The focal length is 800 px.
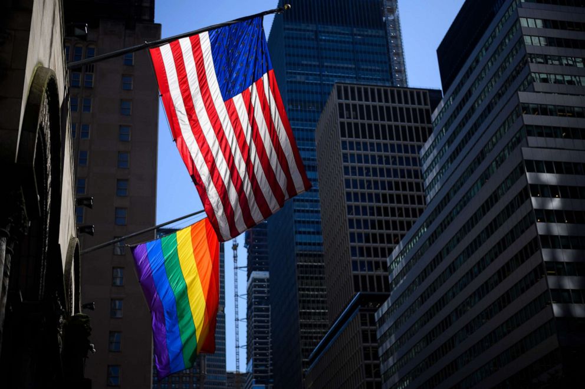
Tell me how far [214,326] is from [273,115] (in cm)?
857

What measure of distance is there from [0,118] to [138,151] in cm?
5886

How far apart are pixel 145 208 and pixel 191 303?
141 feet

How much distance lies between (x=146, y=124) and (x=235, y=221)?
2065 inches

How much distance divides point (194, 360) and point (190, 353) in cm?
29

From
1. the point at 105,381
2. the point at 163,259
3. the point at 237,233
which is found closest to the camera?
the point at 237,233

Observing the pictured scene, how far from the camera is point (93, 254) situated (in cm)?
6619

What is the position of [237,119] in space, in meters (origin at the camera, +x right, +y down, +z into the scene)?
(-1.45, -1.98, 21.22)

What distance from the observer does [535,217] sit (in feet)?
262

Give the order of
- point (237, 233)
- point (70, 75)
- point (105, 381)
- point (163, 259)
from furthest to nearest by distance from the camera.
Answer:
point (70, 75) → point (105, 381) → point (163, 259) → point (237, 233)

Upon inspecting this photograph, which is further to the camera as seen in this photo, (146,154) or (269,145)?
(146,154)

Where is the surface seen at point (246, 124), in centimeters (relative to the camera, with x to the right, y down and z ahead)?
(-124, -189, 2142)

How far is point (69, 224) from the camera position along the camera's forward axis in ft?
84.1

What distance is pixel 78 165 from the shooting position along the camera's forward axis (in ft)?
226

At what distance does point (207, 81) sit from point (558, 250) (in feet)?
215

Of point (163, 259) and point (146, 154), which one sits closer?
point (163, 259)

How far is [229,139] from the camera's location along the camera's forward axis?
21.0 metres

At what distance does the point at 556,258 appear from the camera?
78.8 metres

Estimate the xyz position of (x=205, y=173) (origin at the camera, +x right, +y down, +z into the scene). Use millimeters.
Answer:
(-2249, -541, 20641)

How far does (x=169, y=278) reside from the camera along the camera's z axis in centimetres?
2648

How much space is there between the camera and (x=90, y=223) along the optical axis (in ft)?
221

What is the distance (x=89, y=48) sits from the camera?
75250mm

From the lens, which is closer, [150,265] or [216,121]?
[216,121]
